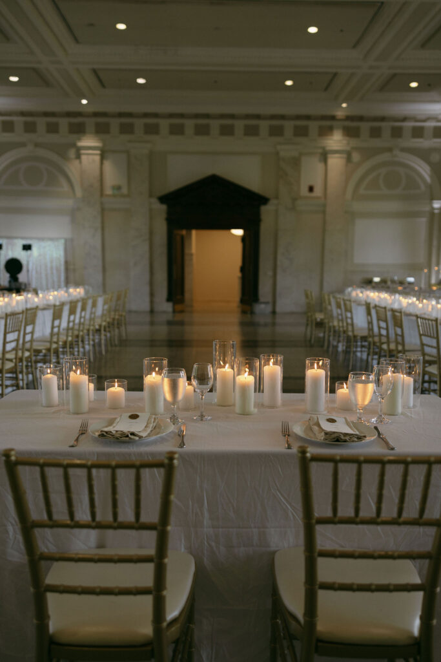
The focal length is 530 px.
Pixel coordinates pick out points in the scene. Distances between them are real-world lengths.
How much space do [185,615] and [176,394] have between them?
2.53ft

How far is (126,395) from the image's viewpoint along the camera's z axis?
2531 millimetres

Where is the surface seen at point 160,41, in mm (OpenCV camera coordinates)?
(-1223, -5883, 10867)

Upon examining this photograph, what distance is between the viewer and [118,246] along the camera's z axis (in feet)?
50.2

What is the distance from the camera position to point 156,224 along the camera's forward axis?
15.2 metres

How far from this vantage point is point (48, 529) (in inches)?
71.7

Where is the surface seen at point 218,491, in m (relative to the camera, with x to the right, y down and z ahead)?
(-0.01, 0.54, 1.81)

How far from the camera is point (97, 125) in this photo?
1465cm

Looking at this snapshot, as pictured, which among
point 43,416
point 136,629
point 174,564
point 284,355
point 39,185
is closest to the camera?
point 136,629

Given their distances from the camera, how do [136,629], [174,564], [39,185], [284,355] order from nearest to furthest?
[136,629], [174,564], [284,355], [39,185]

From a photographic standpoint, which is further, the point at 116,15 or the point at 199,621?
the point at 116,15

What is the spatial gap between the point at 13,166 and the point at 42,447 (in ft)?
49.0

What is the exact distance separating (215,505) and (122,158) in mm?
14319

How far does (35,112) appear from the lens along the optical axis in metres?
14.4

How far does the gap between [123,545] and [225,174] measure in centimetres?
1421

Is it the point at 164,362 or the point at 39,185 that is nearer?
the point at 164,362

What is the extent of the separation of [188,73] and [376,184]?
616cm

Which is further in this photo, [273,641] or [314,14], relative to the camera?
[314,14]

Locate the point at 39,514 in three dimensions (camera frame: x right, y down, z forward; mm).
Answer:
(-623, 628, 1832)

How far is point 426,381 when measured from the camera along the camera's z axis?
5.35 metres

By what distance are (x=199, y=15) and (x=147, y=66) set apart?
243 centimetres

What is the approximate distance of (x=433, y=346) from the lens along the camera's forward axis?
200 inches

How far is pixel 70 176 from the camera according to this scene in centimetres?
1500
